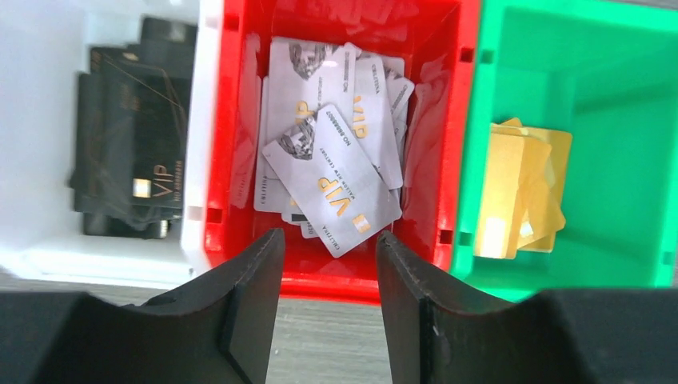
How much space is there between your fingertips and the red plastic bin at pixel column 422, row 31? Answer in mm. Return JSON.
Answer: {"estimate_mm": 148}
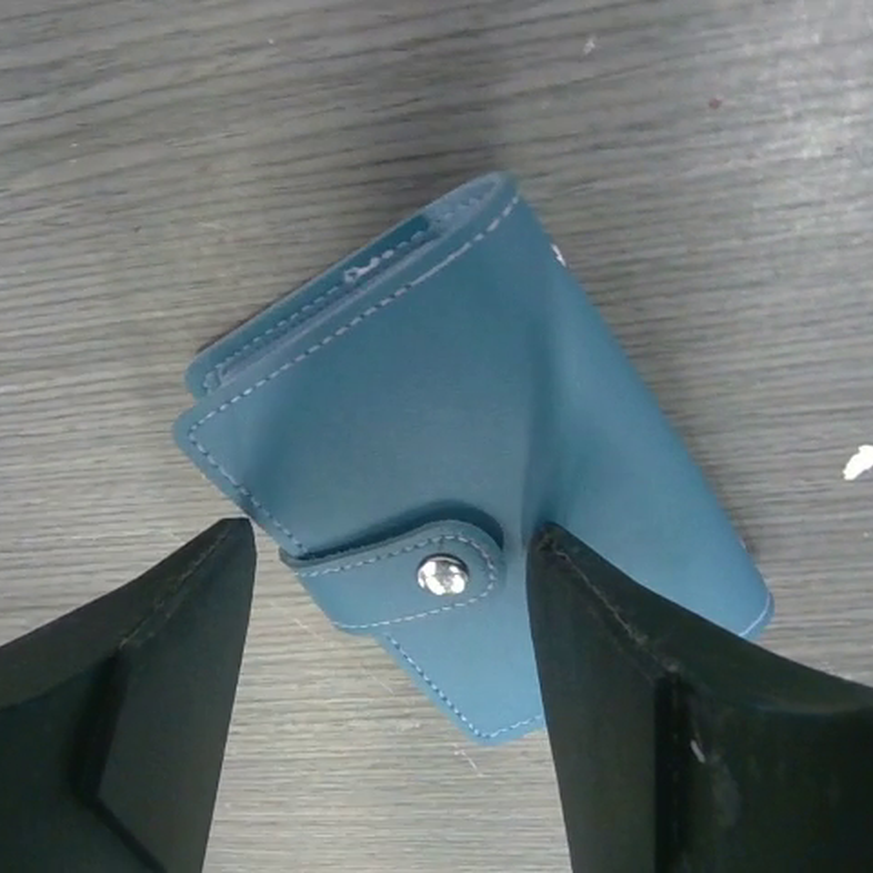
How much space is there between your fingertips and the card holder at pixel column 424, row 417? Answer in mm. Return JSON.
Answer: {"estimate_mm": 29}
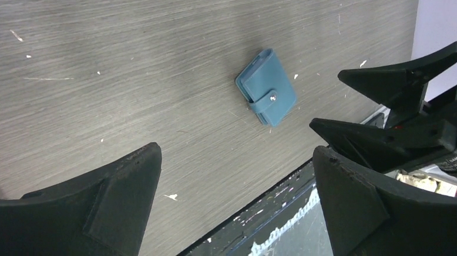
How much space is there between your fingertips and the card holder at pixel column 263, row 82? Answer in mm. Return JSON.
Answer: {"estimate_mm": 234}
